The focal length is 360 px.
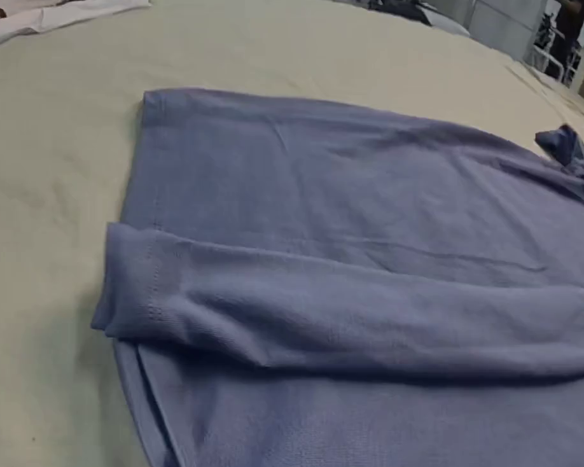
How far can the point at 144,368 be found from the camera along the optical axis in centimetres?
12.0

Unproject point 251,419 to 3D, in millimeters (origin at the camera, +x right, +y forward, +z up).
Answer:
(-13, 123, -70)

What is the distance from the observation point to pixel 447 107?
0.392 meters

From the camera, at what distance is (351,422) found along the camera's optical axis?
13.1cm

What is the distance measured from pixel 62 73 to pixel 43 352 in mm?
337

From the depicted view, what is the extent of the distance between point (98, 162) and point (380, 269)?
7.10 inches

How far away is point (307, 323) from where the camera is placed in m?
0.143

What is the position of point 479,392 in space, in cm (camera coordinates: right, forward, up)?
(9.9, 15.7, -7.0)

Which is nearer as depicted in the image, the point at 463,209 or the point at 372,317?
the point at 372,317

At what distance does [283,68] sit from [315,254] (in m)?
0.263

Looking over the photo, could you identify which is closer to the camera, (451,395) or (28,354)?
(28,354)

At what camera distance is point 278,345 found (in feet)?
0.457

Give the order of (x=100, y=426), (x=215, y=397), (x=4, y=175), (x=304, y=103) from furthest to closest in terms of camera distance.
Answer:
(x=304, y=103) → (x=4, y=175) → (x=215, y=397) → (x=100, y=426)

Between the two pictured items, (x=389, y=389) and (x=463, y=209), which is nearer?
(x=389, y=389)

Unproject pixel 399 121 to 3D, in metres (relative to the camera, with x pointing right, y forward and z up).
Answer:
(0.089, 0.283, 0.091)

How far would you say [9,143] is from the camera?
220 mm

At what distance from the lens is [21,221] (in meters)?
0.166

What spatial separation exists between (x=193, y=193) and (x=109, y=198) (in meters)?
0.049

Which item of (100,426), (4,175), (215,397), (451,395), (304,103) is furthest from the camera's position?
(304,103)

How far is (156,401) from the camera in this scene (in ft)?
0.373

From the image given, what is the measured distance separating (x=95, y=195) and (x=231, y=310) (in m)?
0.115

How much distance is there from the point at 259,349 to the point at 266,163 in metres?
0.121

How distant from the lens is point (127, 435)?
10.5 centimetres
